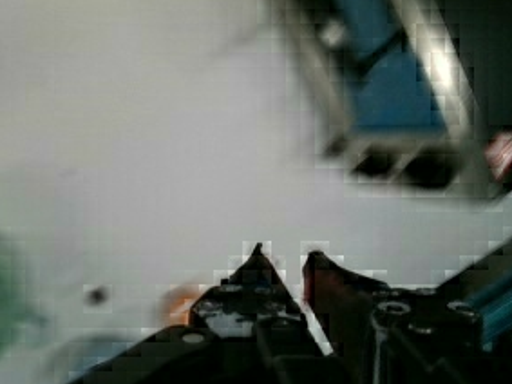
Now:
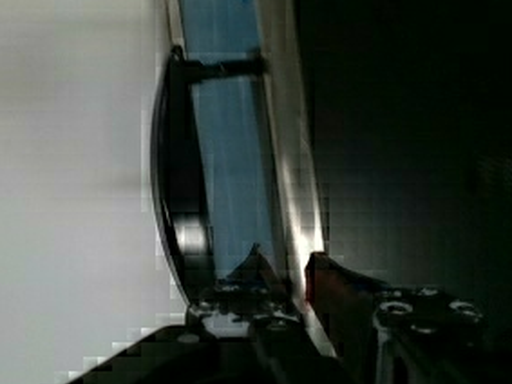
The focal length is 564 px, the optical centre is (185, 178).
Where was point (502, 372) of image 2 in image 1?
on the gripper
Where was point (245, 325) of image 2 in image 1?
on the gripper
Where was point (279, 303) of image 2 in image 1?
on the gripper
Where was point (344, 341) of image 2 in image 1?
on the gripper
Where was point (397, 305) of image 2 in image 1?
on the gripper
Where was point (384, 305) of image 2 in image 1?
on the gripper
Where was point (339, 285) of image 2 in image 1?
on the gripper
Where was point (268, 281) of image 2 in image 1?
on the gripper
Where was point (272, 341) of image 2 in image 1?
on the gripper
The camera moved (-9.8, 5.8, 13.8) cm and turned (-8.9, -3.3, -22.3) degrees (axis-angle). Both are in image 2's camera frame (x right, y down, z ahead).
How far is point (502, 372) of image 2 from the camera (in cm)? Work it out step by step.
Same point in image 1: it moves with the camera, so can't triangulate
Depth ≈ 8.9 cm
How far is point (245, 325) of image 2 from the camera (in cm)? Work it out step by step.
Same point in image 1: it moves with the camera, so can't triangulate
Depth ≈ 11.7 cm
